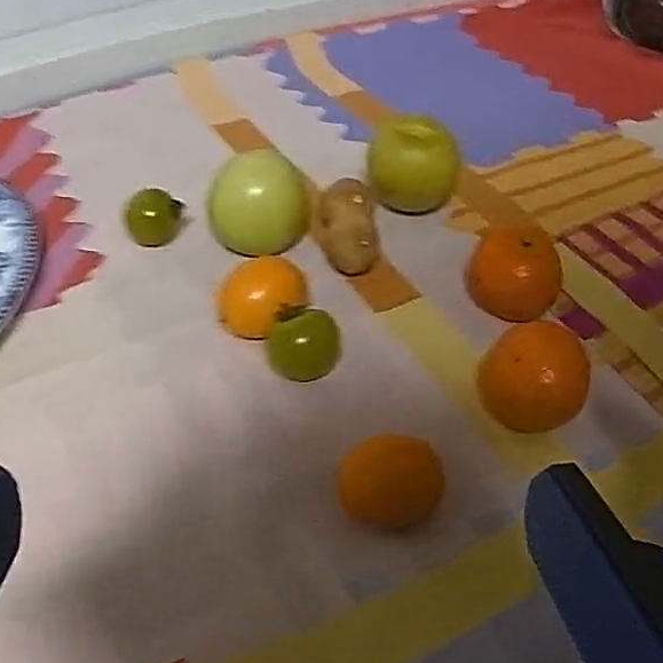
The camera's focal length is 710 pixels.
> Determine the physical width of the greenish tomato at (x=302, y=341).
Around 2.9 centimetres
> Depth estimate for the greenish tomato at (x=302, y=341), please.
Around 27.0 centimetres
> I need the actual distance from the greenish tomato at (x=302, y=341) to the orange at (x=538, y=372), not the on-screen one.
Around 9.0 centimetres
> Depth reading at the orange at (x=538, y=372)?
Around 23.8 centimetres
